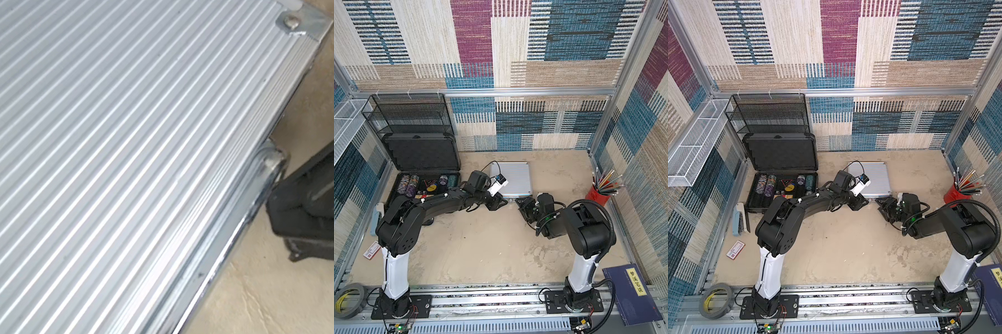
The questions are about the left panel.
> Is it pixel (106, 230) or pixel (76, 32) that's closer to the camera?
pixel (106, 230)
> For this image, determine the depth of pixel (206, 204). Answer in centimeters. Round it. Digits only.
12
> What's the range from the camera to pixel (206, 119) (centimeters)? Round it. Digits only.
12
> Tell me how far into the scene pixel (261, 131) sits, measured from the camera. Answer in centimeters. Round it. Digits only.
12
